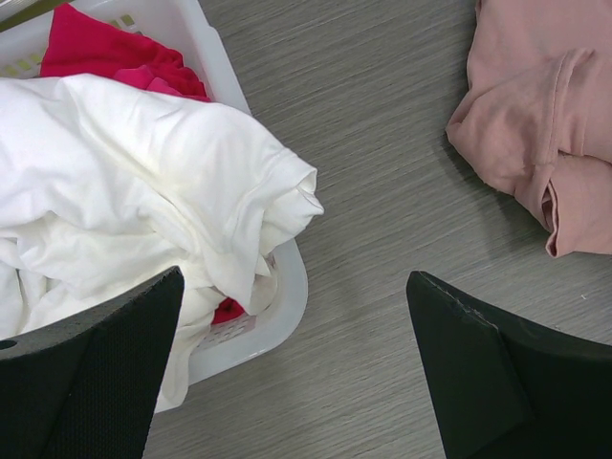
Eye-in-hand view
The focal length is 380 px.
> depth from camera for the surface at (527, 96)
It's 26.0 cm away.
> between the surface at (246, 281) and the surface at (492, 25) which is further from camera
Probably the surface at (492, 25).
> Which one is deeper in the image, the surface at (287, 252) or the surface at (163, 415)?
The surface at (163, 415) is further.
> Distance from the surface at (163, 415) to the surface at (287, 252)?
About 19.7 cm, straight-line.
